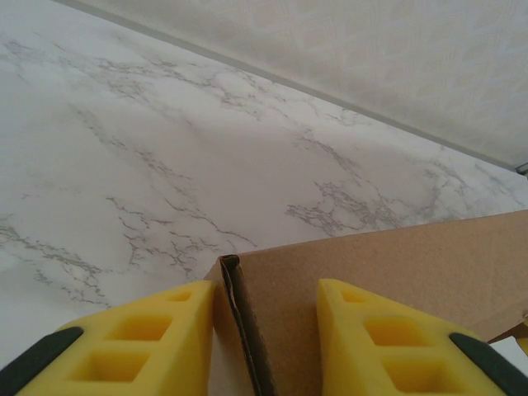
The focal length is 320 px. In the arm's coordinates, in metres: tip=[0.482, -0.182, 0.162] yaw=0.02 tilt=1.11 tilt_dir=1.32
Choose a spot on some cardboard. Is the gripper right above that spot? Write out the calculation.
Cardboard: pixel (460, 271)
Going straight down, the gripper lands at: (266, 297)
Error right in the image ≈ 0.096 m
Error up in the image ≈ 0.021 m
Image right, in the arm's axes = (cos(yaw), sin(yaw)) = (cos(0.02), sin(0.02)) = (1.000, 0.020)
Image up, in the arm's axes = (-sin(yaw), cos(yaw)) = (-0.020, 1.000)
Move = error right × image right + error up × image up = 0.096 × (1.000, 0.020) + 0.021 × (-0.020, 1.000) = (0.096, 0.023) m
Target = tip + move = (0.482, -0.182) + (0.096, 0.023) = (0.578, -0.159) m
Distance to move = √(0.096² + 0.023²) = 0.099 m
Lined up (within 0.02 m)? 0.099 ≥ 0.02, so no
